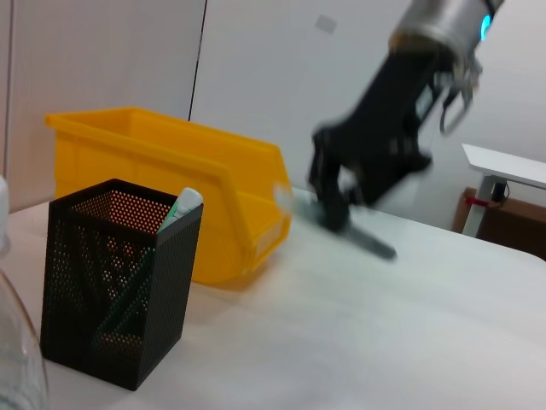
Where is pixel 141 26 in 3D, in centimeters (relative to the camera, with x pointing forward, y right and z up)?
(68.7, -16.5, 23.8)

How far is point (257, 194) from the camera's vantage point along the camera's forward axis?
56.4cm

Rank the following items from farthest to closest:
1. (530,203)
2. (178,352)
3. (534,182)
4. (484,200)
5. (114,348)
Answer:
(530,203) > (484,200) > (534,182) > (178,352) > (114,348)

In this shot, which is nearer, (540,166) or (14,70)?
(14,70)

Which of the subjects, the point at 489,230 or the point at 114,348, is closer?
the point at 114,348

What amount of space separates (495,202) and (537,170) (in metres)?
0.206

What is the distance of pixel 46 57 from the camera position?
1.767 ft

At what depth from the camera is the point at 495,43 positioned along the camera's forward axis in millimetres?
2492

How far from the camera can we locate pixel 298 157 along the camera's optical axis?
870mm

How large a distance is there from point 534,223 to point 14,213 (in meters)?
2.275

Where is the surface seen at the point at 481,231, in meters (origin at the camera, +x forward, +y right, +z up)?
(2.293, 0.937, -0.108)

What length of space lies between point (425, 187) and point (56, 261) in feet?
8.621

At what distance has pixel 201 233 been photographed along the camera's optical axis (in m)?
0.458

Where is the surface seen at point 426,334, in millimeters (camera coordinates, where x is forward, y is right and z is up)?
(477, 145, -116)

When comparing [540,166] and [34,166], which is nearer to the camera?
[34,166]

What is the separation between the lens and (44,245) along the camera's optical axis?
49.3cm

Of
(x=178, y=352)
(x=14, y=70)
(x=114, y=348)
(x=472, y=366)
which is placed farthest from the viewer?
(x=14, y=70)

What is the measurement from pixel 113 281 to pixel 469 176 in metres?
2.633

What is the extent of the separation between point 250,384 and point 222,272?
4.98 inches

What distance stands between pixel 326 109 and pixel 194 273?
449mm

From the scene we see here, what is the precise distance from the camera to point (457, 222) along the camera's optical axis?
2632 mm

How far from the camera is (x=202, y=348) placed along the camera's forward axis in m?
0.387

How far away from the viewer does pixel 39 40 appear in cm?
52.3
